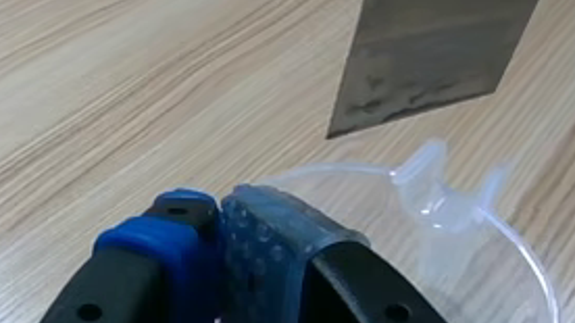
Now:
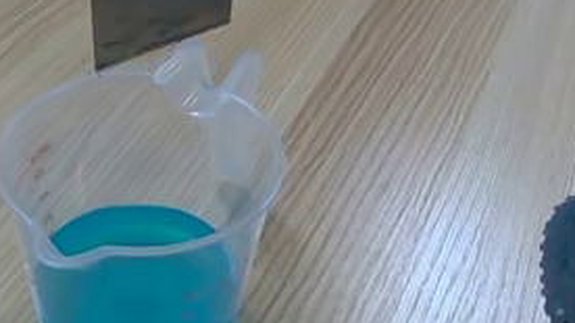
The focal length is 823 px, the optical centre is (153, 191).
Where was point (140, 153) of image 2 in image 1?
hidden
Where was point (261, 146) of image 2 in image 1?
[521, 284]
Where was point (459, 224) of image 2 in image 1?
out of view
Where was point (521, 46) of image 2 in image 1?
out of view
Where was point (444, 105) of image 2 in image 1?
out of view
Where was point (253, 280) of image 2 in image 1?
out of view
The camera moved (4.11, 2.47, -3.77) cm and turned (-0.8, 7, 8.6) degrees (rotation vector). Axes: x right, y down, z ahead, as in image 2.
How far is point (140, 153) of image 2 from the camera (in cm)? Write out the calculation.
In image 1: hidden, so can't triangulate
Estimated depth: about 32.1 cm
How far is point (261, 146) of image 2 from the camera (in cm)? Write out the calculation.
In image 1: (521, 284)
Lens distortion: small
Corrected for the turn = (521, 284) rotated by (0.8, -7, -8.6) degrees = (414, 222)
Shift in x = 414 - 261 = 153 px
Pixels from centre = 414 - 153 = 261 px
Depth = (focal length * move right - pixels from centre * move ahead) / shift = (823 * 4.11 - 261 * (-3.77)) / 153 = (3382.53 - (-983.97)) / 153 = 4366.5 / 153 = 28.5 cm
